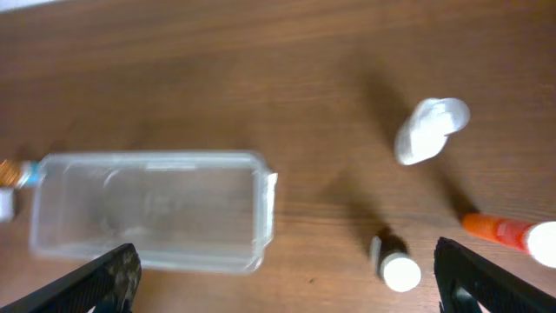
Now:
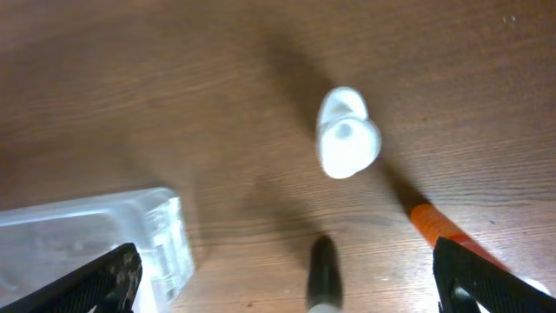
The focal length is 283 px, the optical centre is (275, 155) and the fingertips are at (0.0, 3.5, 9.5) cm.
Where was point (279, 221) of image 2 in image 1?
[351, 209]
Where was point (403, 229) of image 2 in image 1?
[454, 232]
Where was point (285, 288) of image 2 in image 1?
[346, 269]
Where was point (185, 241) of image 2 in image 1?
[272, 212]
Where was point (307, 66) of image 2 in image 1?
[393, 96]
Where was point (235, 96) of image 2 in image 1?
[335, 110]
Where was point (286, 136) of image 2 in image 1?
[369, 143]
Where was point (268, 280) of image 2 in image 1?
[333, 260]
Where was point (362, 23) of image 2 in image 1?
[438, 74]
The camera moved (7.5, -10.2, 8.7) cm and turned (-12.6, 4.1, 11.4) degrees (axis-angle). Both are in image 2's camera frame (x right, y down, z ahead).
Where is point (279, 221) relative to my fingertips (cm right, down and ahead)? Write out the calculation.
Same point in image 1: (351, 209)
Lens distortion: small
Corrected for the turn = (351, 209) rotated by (12.6, -4.1, -11.4) degrees = (332, 133)
Disparity in y = 133 − 221 = -88 px
Pixels from centre = 133 − 155 = -22 px
Depth = (focal length × move down − pixels from centre × move ahead) ÷ disparity = (283 × (-10.2) − (-22) × 8.7) ÷ (-88) = (-2886.6 − (-191.4)) ÷ (-88) = -2695.2 ÷ (-88) = 30.6 cm
Right of the camera = (x − centre x) × depth ÷ focal length = (279 − 275) × 30.6 ÷ 283 = 0.4 cm
Down from the camera = (y − centre y) × depth ÷ focal length = (221 − 155) × 30.6 ÷ 283 = 7.1 cm
From the fingertips = (right, down, depth) − fingertips = (0.4, 7.1, 30.6) − (0.0, 3.5, 9.5) = (0.4, 3.6, 21.1) cm
Would the fingertips close on that exact spot? no
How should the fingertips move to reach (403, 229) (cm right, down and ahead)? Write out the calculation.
Same point in image 1: (454, 232)
Lens distortion: small
Corrected for the turn = (454, 232) rotated by (12.6, -4.1, -11.4) degrees = (428, 134)
Disparity in y = 134 − 229 = -95 px
Pixels from centre = 134 − 155 = -21 px
Depth = (focal length × move down − pixels from centre × move ahead) ÷ disparity = (283 × (-10.2) − (-21) × 8.7) ÷ (-95) = (-2886.6 − (-182.7)) ÷ (-95) = -2703.9 ÷ (-95) = 28.5 cm
Right of the camera ≈ 13.0 cm
Down from the camera ≈ 7.6 cm
From the fingertips = (right, down, depth) − fingertips = (13.0, 7.6, 28.5) − (0.0, 3.5, 9.5) = (13.0, 4.1, 19.0) cm
Would the fingertips close on that exact spot? no
